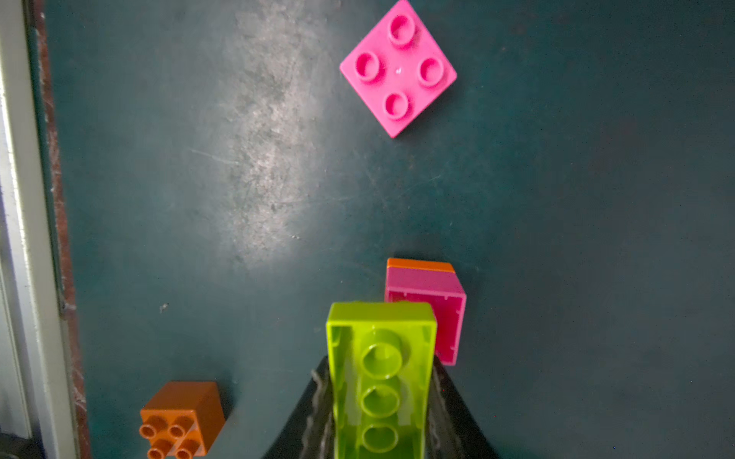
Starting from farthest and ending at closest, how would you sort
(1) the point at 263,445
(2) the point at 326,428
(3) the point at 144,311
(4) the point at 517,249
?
1. (1) the point at 263,445
2. (3) the point at 144,311
3. (4) the point at 517,249
4. (2) the point at 326,428

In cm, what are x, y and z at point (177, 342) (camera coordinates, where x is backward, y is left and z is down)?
(-15.9, 12.2, 6.8)

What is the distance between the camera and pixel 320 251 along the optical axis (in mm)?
139

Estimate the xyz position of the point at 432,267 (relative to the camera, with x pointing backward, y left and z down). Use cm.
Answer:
(-12.7, -2.8, 2.0)

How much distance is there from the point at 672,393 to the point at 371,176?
0.210m

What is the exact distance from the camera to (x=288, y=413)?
168mm

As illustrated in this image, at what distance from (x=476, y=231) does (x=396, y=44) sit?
0.087m

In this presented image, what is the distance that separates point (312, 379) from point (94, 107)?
16.2 cm

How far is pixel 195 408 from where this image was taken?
0.486 feet

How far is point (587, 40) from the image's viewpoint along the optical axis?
0.110 metres

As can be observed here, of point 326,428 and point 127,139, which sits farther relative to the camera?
point 127,139

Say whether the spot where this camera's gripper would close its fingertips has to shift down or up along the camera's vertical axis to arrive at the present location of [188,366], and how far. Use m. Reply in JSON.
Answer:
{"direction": "down", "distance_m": 0.034}

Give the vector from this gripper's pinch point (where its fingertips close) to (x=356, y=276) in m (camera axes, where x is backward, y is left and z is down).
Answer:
(-0.047, 0.011, -0.024)

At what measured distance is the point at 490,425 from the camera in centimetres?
16.2

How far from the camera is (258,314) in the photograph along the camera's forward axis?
15.1cm

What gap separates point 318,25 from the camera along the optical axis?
4.49 inches

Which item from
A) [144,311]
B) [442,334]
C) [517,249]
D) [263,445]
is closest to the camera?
[442,334]

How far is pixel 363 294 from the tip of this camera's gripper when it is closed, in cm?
5.1

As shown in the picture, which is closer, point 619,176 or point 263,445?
point 619,176

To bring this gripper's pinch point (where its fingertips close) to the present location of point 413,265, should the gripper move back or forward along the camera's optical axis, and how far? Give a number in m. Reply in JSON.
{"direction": "forward", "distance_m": 0.032}

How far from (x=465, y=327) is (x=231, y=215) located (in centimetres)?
14.0

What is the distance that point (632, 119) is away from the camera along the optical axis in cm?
11.6

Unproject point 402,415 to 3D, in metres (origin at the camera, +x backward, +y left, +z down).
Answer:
(-0.088, -0.009, 0.061)

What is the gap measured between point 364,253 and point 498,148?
8.1 cm

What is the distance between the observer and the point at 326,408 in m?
0.080

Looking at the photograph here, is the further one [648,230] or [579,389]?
[579,389]

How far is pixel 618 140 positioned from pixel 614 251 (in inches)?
2.04
